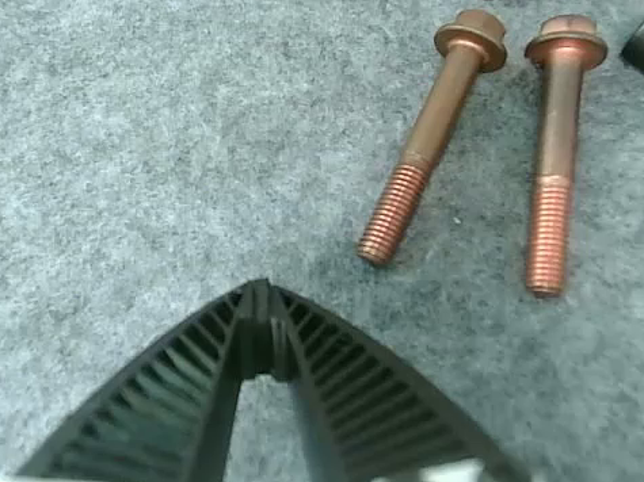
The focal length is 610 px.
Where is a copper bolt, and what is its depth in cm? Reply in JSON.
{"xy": [469, 45], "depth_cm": 16.8}
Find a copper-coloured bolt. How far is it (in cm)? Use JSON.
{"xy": [567, 48], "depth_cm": 16.3}
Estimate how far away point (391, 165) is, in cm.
17.1
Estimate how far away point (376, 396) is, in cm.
9.3
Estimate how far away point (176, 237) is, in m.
0.17
